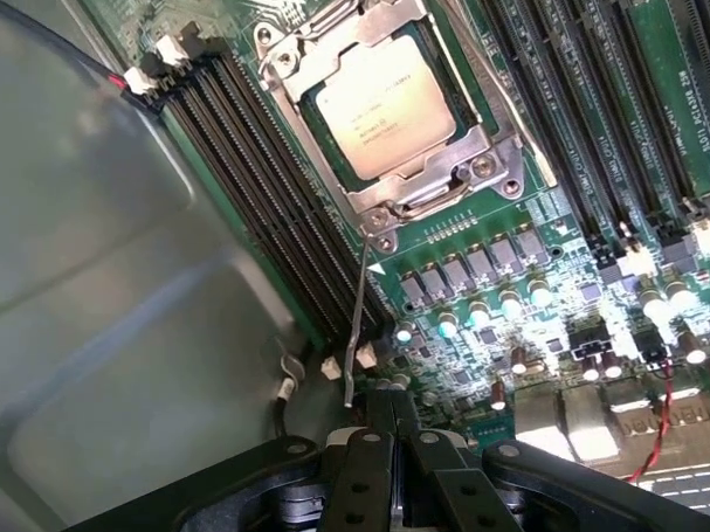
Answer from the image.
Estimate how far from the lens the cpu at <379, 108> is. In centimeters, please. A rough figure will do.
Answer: 17 cm
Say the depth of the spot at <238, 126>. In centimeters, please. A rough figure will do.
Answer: 19 cm
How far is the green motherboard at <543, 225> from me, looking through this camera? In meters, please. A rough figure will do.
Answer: 0.18 m
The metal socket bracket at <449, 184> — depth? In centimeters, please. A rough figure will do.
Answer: 18 cm
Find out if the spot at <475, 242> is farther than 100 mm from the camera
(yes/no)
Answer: Yes
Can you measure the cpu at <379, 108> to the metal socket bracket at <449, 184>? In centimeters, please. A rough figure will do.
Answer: 4 cm
